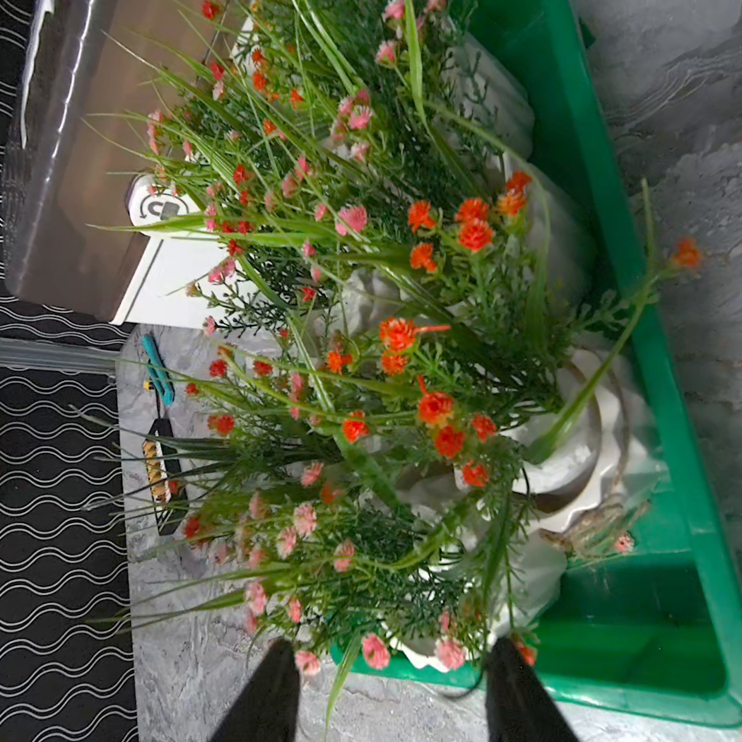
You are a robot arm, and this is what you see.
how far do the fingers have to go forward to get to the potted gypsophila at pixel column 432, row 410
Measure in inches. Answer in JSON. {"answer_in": 2.4}
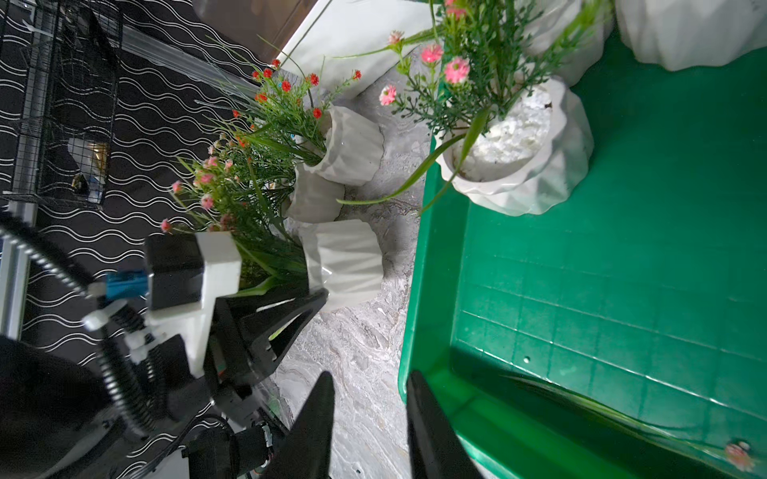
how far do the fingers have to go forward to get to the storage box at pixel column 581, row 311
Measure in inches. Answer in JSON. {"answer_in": 3.6}
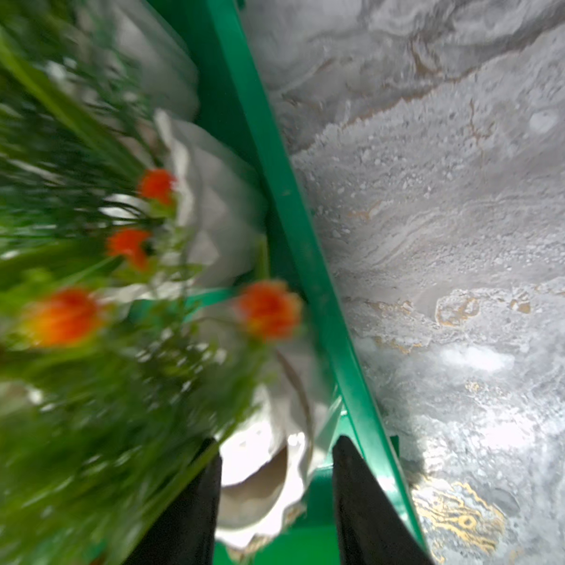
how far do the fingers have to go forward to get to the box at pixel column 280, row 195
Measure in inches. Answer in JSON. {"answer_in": 2.8}
